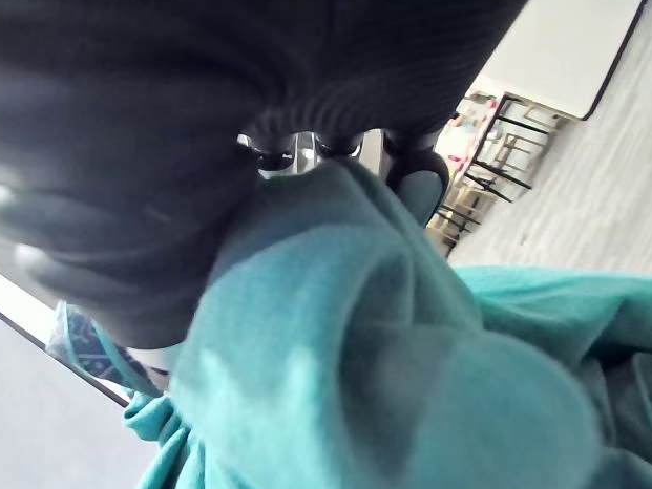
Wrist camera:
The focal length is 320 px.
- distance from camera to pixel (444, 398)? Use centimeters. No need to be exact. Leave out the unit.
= 6
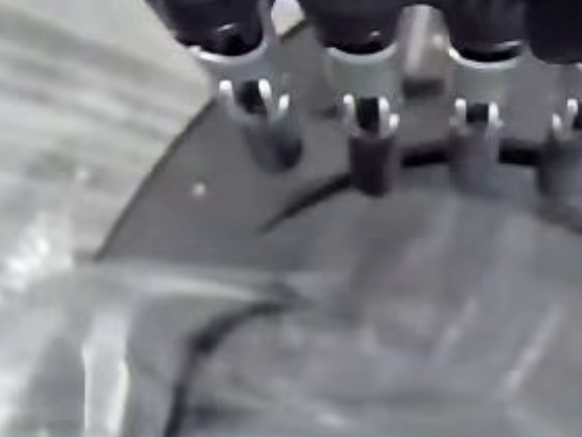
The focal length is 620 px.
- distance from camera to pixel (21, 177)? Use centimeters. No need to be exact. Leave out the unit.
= 53
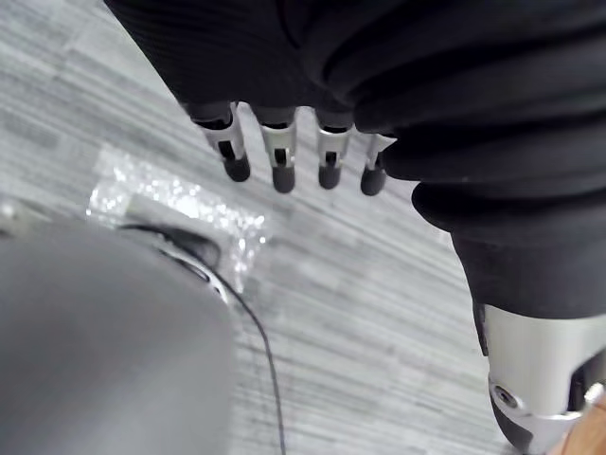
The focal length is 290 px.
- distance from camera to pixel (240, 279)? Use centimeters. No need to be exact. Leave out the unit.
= 58
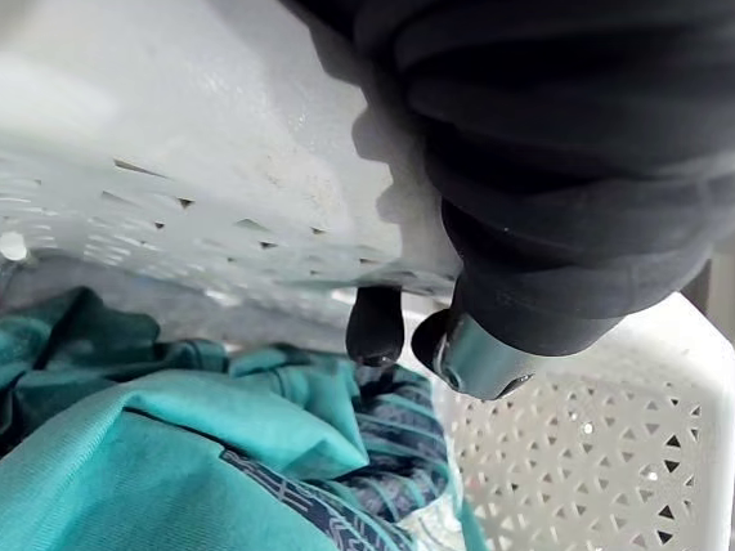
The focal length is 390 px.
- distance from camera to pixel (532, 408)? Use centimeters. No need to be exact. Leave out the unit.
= 22
